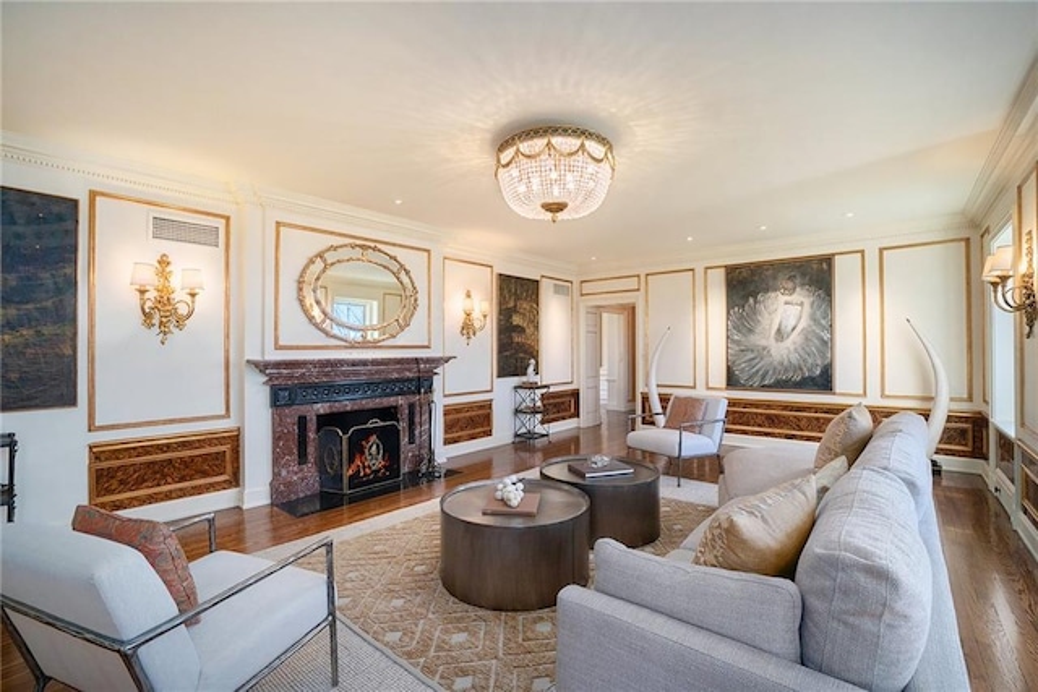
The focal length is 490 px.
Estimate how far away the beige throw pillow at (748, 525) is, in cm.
136.6
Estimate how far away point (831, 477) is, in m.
1.883
